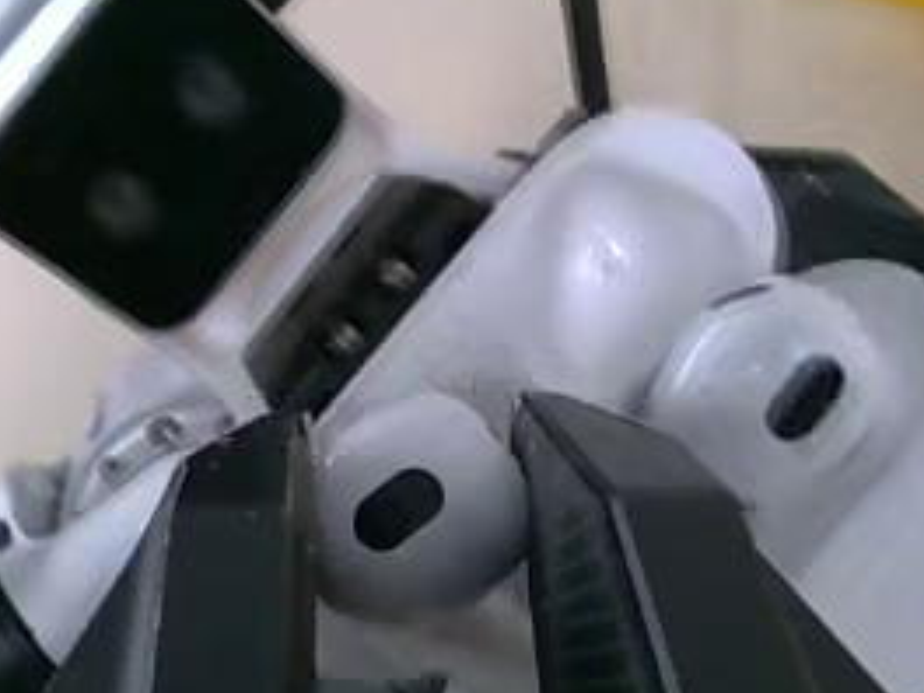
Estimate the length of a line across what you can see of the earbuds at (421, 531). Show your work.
True span ≈ 1.6 cm
Opposite edges: (414, 397), (426, 610)
Span in the image = √((426 − 414)² + (610 − 397)²) = 213 px
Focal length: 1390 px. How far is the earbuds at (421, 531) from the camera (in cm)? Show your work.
Distance = focal length × true span / span in the image = 1390 × 1.6 / 213 = 10.4 cm
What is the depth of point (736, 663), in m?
0.068
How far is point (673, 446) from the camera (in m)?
0.088
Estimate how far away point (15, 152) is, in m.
0.170
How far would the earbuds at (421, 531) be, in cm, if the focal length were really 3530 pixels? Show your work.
Distance = focal length × true span / span in the image = 3530 × 1.6 / 213 = 26.5 cm
